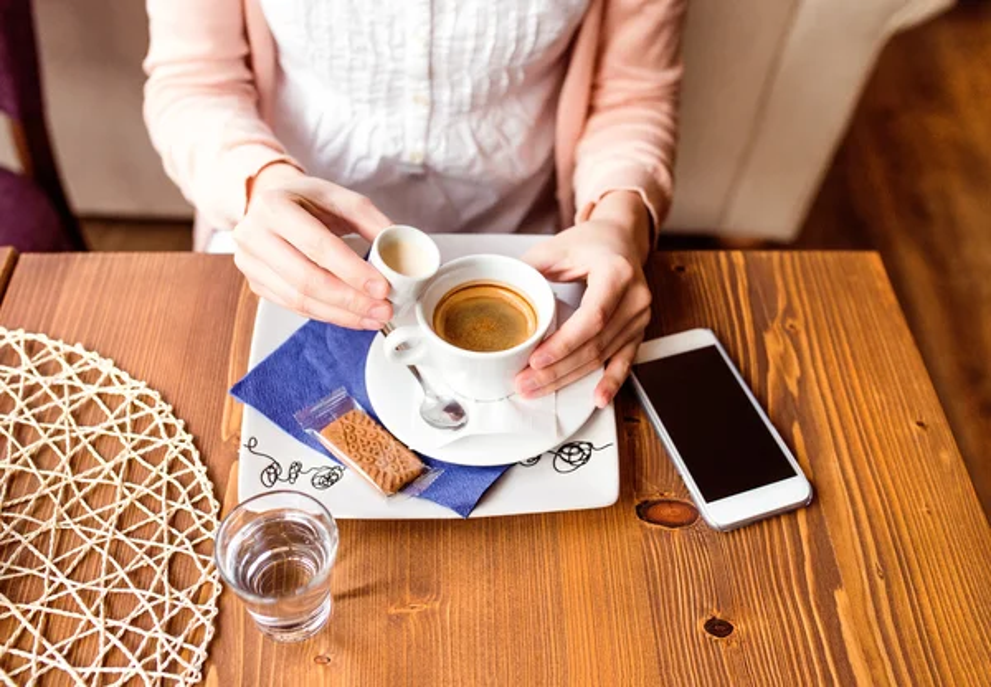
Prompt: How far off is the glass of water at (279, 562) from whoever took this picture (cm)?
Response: 75.1 cm

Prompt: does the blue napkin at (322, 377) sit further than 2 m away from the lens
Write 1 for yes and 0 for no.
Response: 0

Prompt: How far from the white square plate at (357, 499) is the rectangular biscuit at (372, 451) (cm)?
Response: 3.1 cm

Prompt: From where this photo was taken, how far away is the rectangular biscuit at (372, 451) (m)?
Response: 0.775 m

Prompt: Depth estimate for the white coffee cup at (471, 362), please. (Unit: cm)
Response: 76.2 cm

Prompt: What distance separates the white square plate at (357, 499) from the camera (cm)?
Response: 76.3 cm

